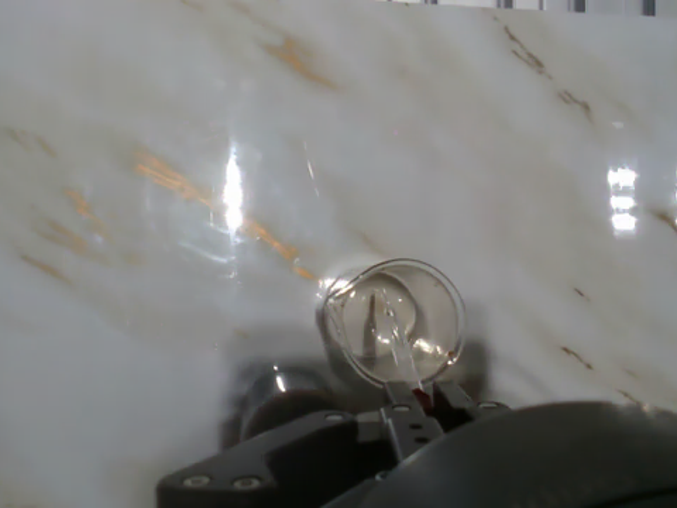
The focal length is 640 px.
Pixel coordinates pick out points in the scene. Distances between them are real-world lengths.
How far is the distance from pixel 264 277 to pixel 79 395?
113 mm

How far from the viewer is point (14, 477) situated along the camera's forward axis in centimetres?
32.0

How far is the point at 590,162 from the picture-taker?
376mm

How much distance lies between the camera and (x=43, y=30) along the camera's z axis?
33.1 centimetres

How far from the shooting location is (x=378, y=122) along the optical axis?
0.357 metres

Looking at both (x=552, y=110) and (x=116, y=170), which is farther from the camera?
(x=552, y=110)

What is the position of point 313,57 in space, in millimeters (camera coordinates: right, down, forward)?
(-14, -109, 353)

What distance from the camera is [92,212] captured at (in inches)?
13.05

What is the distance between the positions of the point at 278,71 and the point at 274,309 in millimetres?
131

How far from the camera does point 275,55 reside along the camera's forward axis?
350 millimetres

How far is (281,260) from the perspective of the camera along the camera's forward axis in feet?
1.136

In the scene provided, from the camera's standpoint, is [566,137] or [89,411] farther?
[566,137]

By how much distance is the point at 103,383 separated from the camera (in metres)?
0.329

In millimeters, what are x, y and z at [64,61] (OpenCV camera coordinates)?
(-144, -101, 332)

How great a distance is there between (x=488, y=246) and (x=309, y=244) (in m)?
0.102

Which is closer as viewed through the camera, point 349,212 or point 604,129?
point 349,212

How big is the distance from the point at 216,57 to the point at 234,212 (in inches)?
3.34

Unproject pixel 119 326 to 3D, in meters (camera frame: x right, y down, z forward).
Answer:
(-0.115, 0.038, 0.331)

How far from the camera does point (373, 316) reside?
13.86 inches

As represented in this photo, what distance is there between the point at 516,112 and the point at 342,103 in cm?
10.1

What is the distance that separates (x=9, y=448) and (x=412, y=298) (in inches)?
8.82
